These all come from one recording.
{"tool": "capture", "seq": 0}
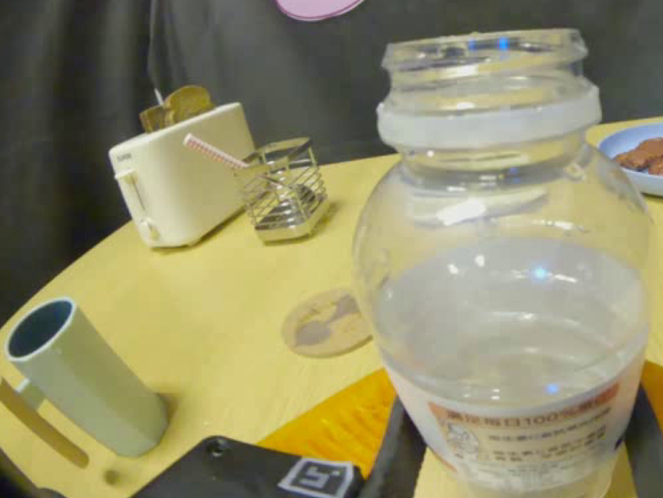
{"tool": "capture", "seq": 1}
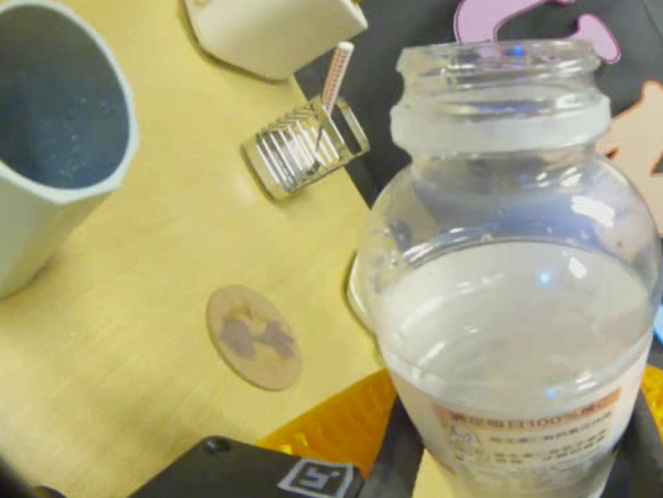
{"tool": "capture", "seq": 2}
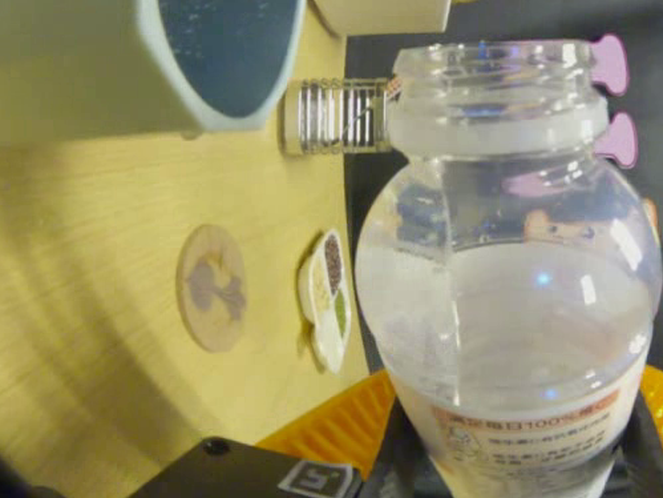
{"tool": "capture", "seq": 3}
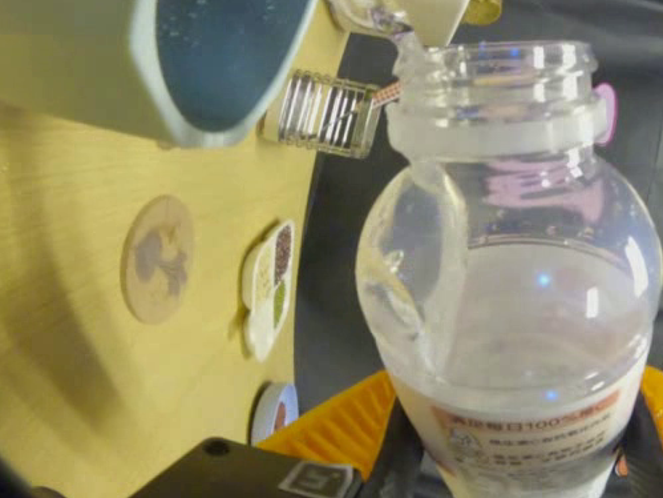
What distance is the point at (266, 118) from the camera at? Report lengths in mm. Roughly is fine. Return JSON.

{"result_mm": 363}

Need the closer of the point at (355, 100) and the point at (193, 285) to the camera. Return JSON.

{"result": "point at (193, 285)"}

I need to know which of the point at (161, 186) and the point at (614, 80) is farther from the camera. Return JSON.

{"result": "point at (614, 80)"}

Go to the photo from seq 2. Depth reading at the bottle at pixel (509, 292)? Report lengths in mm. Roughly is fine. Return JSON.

{"result_mm": 71}

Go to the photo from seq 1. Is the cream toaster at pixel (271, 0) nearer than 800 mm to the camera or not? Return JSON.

{"result": true}

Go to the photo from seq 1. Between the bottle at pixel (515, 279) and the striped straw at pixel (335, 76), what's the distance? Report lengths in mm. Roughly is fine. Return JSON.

{"result_mm": 328}

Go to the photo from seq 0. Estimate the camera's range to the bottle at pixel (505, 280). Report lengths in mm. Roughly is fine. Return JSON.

{"result_mm": 72}

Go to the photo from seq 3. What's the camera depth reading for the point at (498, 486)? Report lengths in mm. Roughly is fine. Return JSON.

{"result_mm": 101}

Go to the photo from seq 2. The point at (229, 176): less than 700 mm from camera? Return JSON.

{"result": true}

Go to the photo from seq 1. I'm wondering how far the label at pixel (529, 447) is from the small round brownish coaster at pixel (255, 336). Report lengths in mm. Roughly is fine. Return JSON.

{"result_mm": 214}

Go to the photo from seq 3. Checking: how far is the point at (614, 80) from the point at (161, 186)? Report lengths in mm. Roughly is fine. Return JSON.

{"result_mm": 938}

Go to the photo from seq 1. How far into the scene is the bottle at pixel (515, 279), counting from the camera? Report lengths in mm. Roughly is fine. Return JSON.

{"result_mm": 72}

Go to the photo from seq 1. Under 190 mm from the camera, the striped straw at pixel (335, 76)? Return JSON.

{"result": false}

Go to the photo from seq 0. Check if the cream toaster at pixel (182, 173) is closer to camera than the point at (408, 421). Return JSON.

{"result": false}

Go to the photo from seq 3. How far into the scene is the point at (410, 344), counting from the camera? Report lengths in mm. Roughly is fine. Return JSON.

{"result_mm": 86}

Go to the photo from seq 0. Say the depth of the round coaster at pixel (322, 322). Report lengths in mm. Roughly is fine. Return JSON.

{"result_mm": 306}

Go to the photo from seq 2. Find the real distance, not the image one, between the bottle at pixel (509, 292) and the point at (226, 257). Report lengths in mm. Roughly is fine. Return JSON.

{"result_mm": 221}

